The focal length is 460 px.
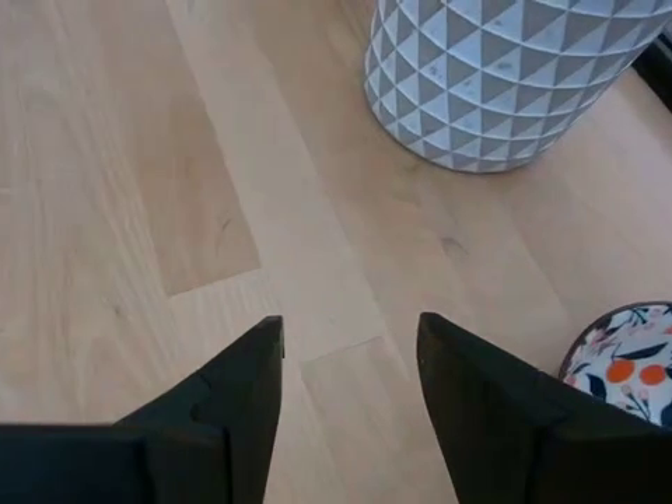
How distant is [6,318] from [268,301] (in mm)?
116

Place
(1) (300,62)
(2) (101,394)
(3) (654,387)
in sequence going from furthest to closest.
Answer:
(1) (300,62), (3) (654,387), (2) (101,394)

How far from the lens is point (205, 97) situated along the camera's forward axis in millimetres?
262

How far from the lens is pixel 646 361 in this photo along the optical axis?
0.21 m

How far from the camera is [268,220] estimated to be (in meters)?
0.23

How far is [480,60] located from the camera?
0.20 m

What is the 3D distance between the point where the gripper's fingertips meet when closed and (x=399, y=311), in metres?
0.12

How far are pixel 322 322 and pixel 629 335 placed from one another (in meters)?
0.13

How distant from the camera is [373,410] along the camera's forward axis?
0.663 ft

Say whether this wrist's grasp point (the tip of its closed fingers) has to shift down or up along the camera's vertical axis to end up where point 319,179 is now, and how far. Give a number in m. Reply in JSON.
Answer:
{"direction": "up", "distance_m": 0.059}

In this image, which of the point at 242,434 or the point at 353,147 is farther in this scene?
the point at 353,147

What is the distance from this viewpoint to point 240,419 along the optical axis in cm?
6.3

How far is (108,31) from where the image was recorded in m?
0.27

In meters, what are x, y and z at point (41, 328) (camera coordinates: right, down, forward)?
(-0.130, 0.034, 0.190)

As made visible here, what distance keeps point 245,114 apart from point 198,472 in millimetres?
241

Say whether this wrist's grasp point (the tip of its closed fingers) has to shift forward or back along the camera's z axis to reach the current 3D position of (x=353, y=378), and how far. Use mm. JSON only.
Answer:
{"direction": "forward", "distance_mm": 97}

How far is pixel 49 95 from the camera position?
243 mm

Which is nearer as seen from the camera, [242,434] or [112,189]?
[242,434]

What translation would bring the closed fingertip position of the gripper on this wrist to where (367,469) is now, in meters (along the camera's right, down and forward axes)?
(0.011, 0.072, 0.082)

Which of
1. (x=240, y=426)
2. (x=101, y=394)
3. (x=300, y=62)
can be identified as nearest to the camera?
(x=240, y=426)

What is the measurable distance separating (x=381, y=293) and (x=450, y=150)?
8.7 cm

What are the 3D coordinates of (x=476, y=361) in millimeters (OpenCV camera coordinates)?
(24, 19, 80)

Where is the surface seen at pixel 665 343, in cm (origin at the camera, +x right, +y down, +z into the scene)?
(14.4, 4.0, 20.8)

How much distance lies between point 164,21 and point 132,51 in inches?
1.27

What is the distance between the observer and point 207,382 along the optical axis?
69 millimetres

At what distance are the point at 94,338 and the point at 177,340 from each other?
0.04 meters

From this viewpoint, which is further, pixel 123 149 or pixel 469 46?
pixel 123 149
